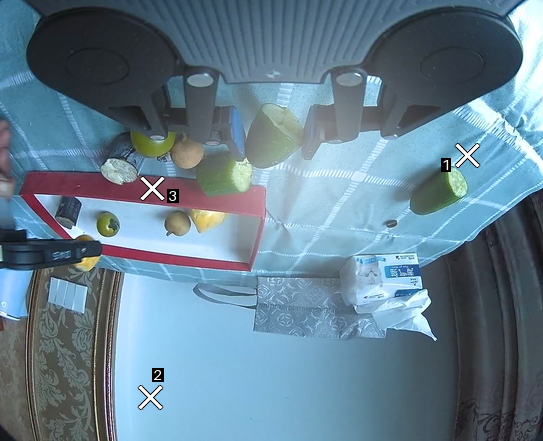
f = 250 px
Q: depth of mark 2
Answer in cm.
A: 57.8 cm
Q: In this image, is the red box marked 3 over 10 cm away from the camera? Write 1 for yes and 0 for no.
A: 1
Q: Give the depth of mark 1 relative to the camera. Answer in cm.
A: 19.0 cm
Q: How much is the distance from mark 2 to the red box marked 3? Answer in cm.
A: 75.2 cm
